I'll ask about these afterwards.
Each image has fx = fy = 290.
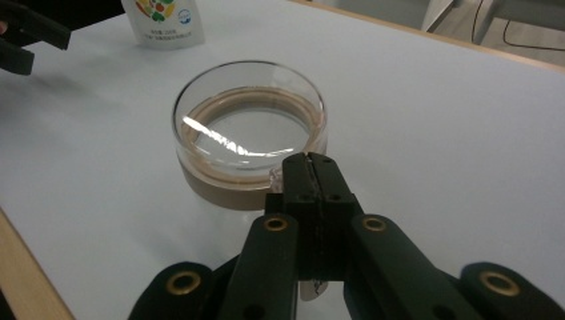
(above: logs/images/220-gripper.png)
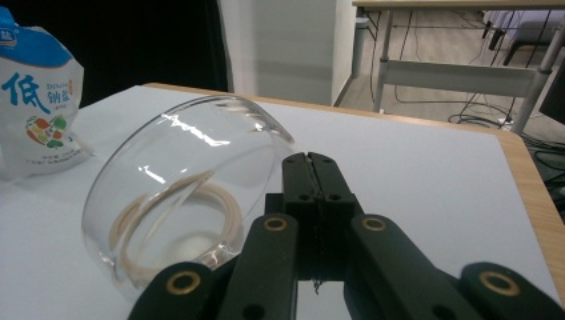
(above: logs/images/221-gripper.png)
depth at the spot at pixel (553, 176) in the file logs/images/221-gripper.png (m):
1.40
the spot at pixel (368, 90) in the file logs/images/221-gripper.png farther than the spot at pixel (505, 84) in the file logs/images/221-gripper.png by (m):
0.82
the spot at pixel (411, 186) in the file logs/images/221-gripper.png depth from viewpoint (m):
0.33
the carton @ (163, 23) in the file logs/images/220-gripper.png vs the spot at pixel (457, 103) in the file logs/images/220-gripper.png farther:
carton @ (163, 23) in the file logs/images/220-gripper.png
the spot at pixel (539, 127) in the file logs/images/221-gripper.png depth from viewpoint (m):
1.71
